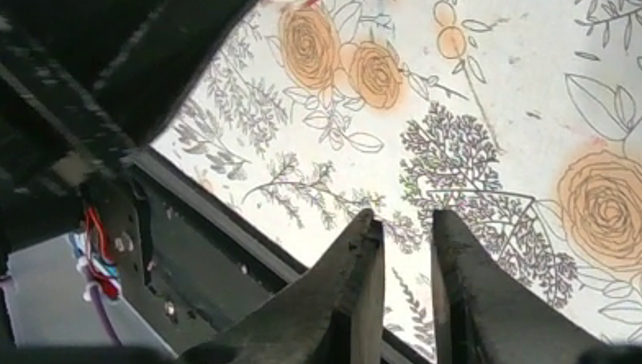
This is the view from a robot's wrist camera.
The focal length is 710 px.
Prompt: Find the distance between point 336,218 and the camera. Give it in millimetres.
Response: 323 mm

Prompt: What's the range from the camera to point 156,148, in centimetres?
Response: 44.6 cm

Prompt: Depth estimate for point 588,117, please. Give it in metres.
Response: 0.204 m

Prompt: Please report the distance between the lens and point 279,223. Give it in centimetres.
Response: 36.4 cm

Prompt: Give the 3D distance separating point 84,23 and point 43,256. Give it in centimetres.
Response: 58.0 cm

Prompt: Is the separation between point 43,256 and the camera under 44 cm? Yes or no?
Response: no

